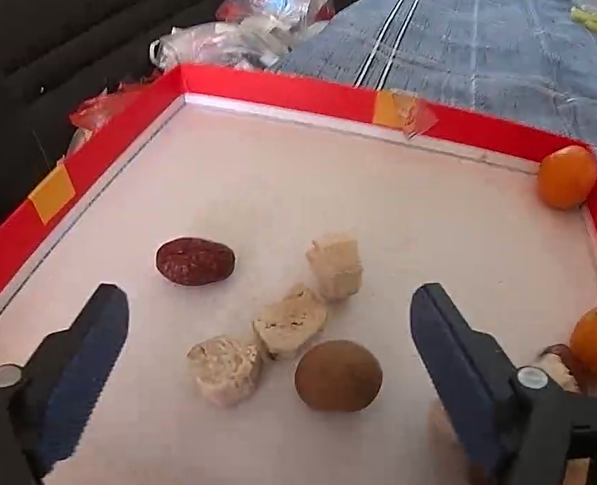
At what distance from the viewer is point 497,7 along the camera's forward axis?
423 mm

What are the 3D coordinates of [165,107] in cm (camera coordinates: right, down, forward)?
(-7.9, -7.9, 23.8)

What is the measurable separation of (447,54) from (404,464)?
32.6cm

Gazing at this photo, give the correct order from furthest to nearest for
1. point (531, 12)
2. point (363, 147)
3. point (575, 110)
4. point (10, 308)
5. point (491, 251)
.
1. point (531, 12)
2. point (575, 110)
3. point (363, 147)
4. point (491, 251)
5. point (10, 308)

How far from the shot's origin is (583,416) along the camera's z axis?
0.213 ft

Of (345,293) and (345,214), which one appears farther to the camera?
(345,214)

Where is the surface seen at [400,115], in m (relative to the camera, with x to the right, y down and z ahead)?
(0.057, -0.068, 0.226)

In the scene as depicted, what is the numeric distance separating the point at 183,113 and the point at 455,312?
206 mm

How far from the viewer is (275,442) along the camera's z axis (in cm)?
12.4

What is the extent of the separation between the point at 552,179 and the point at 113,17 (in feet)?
2.985

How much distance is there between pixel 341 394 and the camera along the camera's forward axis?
12.1 centimetres

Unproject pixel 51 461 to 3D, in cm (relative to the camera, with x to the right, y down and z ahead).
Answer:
(-4.4, 4.3, 6.3)

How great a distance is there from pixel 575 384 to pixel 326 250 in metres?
0.101

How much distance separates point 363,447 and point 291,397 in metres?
0.029

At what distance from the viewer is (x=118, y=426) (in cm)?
12.4

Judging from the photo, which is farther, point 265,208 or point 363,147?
point 363,147

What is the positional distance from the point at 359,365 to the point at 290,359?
0.028 meters

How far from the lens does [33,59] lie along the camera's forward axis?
64.9 cm

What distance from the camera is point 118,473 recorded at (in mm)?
114

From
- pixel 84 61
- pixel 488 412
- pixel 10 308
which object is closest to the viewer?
pixel 488 412

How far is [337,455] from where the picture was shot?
4.77 inches

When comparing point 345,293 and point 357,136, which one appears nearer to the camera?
point 345,293

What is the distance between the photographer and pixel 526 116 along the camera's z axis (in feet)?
0.870
